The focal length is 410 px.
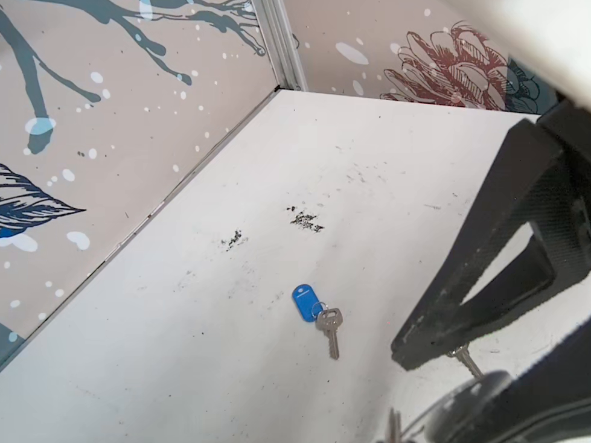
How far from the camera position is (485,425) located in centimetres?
9.5

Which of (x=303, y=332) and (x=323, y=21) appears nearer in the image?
(x=303, y=332)

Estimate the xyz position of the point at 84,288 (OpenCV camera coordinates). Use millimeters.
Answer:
(-242, 76, 567)

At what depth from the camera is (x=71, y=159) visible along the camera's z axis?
58.2cm

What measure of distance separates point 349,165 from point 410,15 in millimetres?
256

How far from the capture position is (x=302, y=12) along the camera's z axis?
0.74m

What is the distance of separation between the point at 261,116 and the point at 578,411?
0.71 meters

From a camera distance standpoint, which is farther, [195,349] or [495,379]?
[195,349]

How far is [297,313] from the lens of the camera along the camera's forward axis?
1.443 ft

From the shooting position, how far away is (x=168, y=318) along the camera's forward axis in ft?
1.61

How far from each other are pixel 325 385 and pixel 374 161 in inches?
12.27

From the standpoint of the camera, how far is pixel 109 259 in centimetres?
62.1

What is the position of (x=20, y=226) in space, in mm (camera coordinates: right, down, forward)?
(-297, 5, 549)

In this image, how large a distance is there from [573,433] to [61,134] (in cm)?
60.2

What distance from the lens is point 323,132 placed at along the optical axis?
26.13 inches

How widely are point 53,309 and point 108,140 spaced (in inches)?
8.20

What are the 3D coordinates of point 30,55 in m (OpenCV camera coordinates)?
(-0.278, -0.170, 0.531)

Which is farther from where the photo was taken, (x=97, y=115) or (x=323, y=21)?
(x=323, y=21)

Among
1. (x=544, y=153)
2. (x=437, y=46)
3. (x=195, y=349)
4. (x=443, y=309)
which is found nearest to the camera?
(x=544, y=153)

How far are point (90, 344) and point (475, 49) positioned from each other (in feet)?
2.07

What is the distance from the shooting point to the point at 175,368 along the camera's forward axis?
44.2 cm

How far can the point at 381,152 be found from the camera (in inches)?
23.09

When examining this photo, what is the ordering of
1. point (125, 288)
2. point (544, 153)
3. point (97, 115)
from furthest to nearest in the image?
point (97, 115)
point (125, 288)
point (544, 153)
